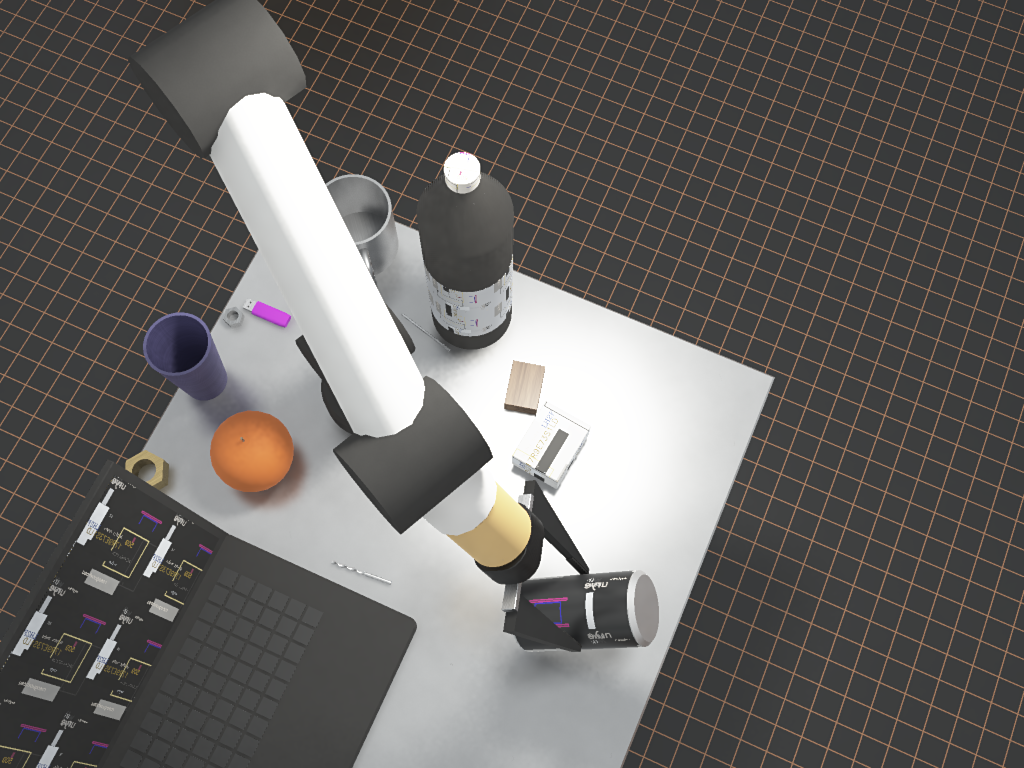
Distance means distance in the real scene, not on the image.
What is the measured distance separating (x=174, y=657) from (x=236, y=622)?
2.64 inches

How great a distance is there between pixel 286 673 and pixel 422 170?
115.1 cm

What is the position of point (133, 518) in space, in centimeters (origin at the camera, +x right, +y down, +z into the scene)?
(-34.0, 12.1, 98.2)

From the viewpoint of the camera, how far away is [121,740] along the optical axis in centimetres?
104.7

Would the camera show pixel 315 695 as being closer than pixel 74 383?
Yes

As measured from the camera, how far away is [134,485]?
972 mm

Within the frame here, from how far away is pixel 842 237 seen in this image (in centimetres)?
196.3

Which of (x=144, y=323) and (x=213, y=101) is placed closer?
(x=213, y=101)

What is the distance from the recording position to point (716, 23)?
2.110m

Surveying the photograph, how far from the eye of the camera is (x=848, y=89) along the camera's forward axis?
2064 mm

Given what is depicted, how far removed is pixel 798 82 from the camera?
206.8 cm

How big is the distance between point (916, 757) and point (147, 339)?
51.26 inches

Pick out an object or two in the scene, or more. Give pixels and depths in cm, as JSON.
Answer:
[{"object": "bottle", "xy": [467, 253], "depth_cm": 97.0}, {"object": "block", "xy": [524, 387], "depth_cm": 116.0}]

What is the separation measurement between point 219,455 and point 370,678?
264 mm

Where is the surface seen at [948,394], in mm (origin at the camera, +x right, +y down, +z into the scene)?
(745, 18, 1868)

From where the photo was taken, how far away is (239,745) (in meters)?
1.046

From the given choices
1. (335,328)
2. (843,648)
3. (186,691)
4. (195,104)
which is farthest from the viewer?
(843,648)

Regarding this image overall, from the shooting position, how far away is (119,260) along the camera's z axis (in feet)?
6.356
